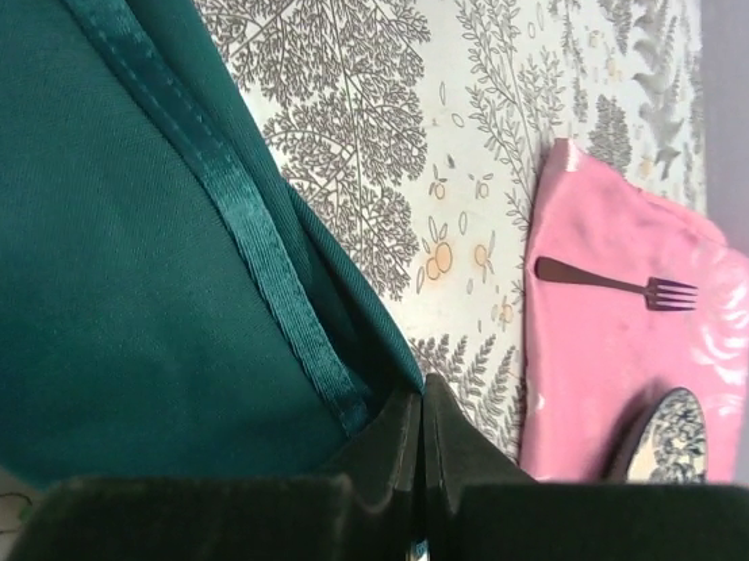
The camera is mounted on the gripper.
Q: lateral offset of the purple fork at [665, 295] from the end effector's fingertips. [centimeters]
Right 17.6 cm.
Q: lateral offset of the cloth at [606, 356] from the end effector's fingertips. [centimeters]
Right 10.7 cm.
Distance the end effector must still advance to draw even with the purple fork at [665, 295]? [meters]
0.183 m.
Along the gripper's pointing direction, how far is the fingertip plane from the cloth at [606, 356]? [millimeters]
104 mm.
